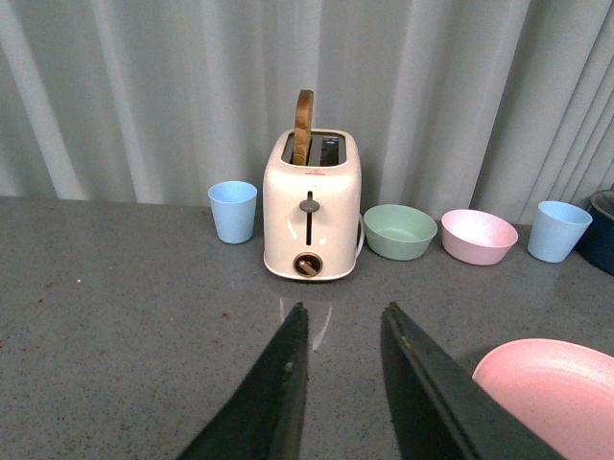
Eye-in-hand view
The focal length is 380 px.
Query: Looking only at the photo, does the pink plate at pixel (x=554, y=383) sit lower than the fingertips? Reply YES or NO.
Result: YES
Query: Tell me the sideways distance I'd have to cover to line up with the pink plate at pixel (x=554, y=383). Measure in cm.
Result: right: 25.7
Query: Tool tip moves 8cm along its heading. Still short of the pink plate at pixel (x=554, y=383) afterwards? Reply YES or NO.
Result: YES
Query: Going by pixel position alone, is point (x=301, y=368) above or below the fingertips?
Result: below
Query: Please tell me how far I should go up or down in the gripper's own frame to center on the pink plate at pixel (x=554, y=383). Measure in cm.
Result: down: 27.1
